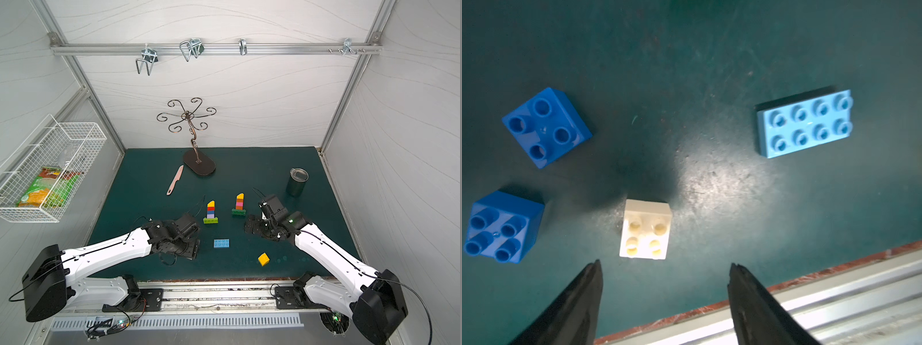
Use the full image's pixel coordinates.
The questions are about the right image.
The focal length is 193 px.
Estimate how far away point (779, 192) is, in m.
0.152
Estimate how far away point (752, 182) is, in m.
0.148
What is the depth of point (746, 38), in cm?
12.5
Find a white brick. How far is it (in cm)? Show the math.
Location: (645, 230)
Edge pixels: (622, 227), (669, 232)
Apparent span = √((669 − 622)² + (232 − 227)²) = 47 px
Actual span ≈ 3.0 cm
Distance from the camera = focal length × actual span / apparent span = 193 × 3.0 / 47 = 12.3 cm
